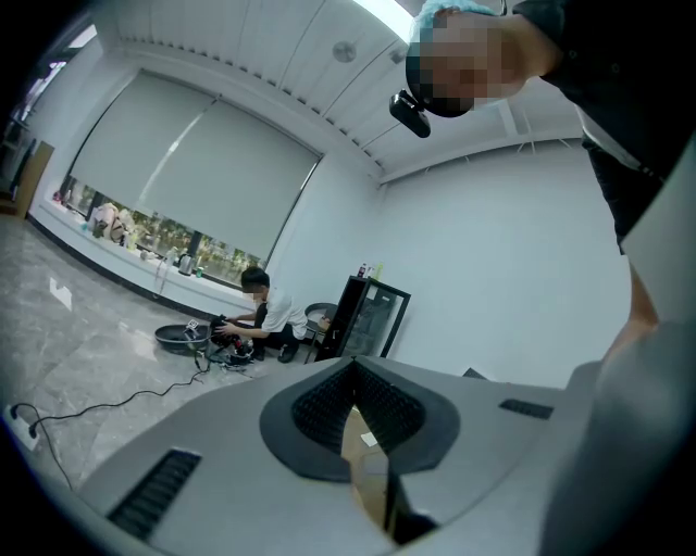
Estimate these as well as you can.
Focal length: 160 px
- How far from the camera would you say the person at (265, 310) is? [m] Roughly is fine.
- Roughly 1.23 metres.
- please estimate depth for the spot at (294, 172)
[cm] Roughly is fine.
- Roughly 188 centimetres.
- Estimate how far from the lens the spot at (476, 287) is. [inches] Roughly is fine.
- Roughly 41 inches.
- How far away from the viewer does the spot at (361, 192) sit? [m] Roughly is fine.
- Roughly 2.30 metres.
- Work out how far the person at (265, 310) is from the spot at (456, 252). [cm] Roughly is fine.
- Roughly 166 centimetres.
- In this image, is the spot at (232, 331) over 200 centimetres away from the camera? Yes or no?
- No.
